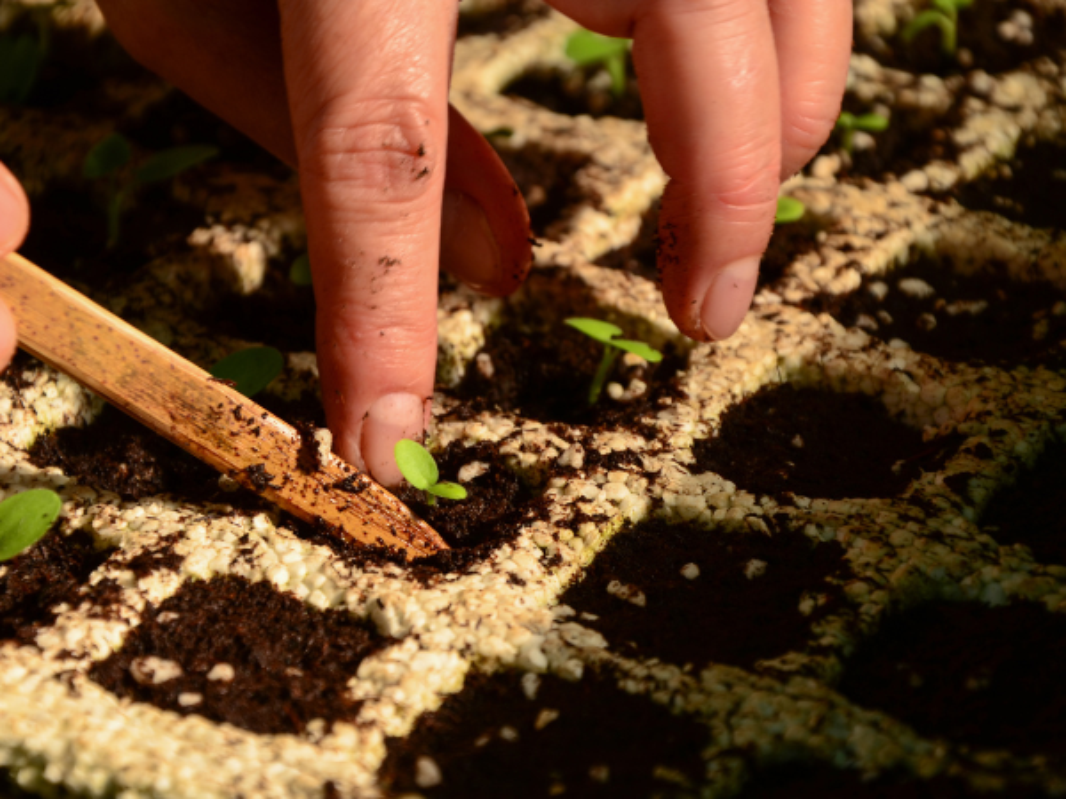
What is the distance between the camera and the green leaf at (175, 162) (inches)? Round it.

8 in

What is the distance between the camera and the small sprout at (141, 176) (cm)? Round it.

20 cm

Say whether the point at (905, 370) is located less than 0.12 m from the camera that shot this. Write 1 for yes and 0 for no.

0

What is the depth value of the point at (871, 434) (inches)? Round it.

7 in

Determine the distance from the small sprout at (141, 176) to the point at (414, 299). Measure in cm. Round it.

6 cm

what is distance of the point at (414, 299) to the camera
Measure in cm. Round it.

16 cm

